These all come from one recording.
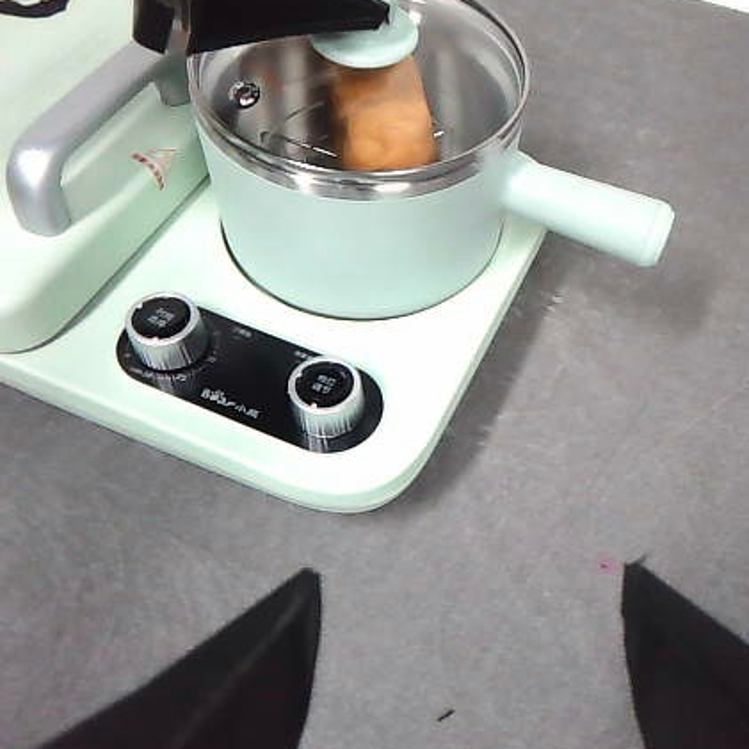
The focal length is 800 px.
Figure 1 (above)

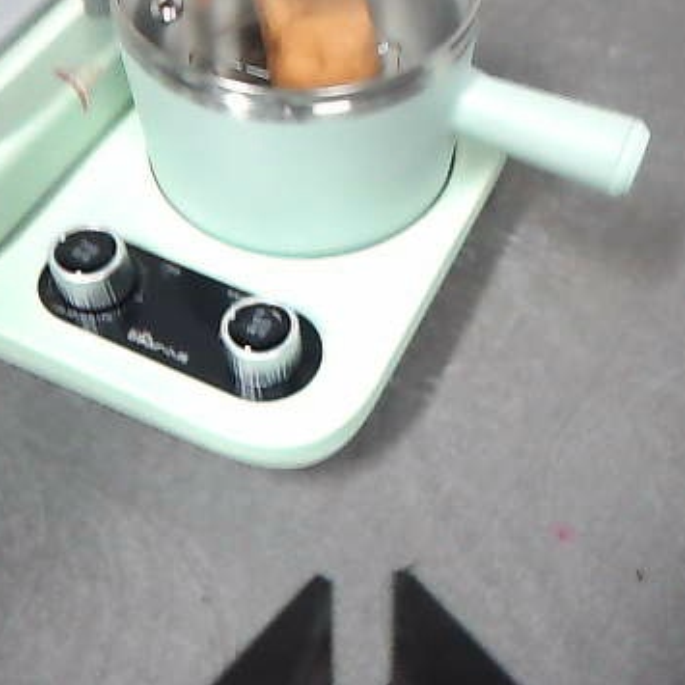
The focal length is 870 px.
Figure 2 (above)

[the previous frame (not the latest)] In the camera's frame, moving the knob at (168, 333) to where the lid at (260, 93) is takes 0.035 m to the right, 0.121 m up and 0.029 m forward.
